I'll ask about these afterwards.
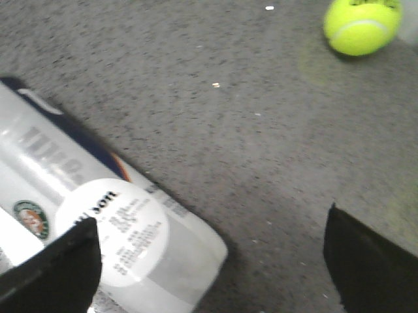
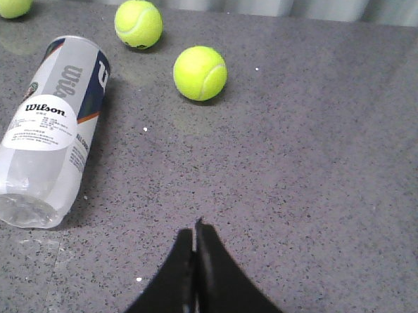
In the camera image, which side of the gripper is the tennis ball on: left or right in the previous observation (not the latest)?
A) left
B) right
B
